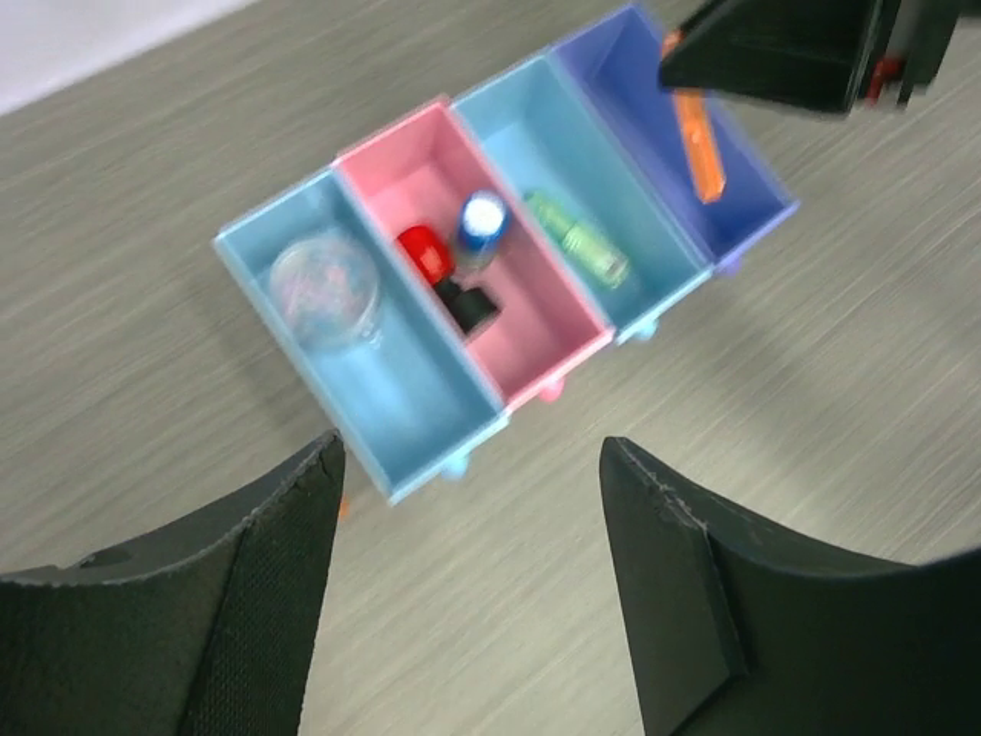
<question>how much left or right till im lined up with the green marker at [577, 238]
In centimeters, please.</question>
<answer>Right: 6.3 centimeters.</answer>
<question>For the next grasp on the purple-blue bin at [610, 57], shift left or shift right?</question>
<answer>Right.</answer>
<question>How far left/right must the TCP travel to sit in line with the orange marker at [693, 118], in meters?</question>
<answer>Right: 0.098 meters.</answer>
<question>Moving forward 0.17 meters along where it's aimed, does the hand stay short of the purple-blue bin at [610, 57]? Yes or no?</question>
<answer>Yes.</answer>
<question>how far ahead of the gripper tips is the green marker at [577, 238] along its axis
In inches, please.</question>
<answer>9.7 inches.</answer>
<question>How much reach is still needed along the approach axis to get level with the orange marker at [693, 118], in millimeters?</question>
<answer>184 millimeters.</answer>
